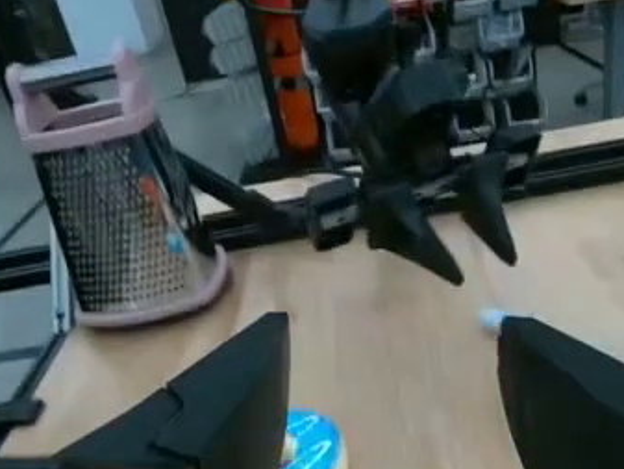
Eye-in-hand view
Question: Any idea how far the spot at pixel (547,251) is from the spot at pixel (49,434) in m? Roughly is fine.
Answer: approx 0.46 m

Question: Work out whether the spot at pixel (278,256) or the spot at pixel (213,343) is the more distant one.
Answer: The more distant is the spot at pixel (278,256).

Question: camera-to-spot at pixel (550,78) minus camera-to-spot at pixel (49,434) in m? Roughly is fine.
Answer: It's 2.57 m deeper.

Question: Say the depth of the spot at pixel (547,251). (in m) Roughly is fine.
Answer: It's roughly 0.56 m from the lens.

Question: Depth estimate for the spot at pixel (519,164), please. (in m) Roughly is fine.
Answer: 0.46 m or so.

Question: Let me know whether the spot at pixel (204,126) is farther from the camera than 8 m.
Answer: No

